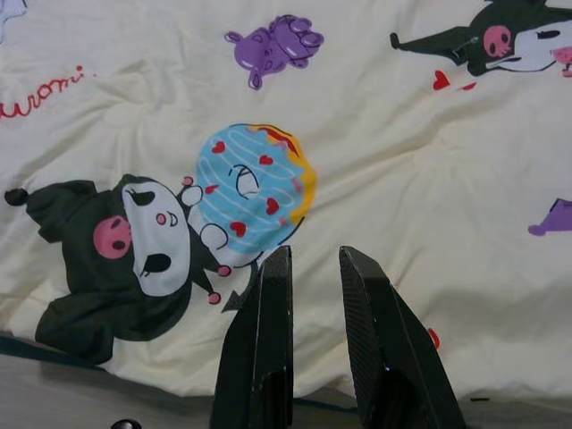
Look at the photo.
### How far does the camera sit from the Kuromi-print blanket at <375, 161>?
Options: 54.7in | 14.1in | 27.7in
14.1in

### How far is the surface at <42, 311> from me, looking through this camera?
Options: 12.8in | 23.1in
12.8in

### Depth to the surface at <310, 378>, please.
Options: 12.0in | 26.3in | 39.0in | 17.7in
12.0in

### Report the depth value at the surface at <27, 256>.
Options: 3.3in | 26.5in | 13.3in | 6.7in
13.3in

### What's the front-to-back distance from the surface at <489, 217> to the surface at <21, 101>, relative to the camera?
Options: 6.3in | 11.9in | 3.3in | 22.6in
3.3in

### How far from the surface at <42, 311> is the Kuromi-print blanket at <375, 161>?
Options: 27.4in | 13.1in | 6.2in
13.1in

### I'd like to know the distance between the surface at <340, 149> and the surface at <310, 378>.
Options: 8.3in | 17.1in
8.3in

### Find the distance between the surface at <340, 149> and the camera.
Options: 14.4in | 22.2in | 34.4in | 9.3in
14.4in

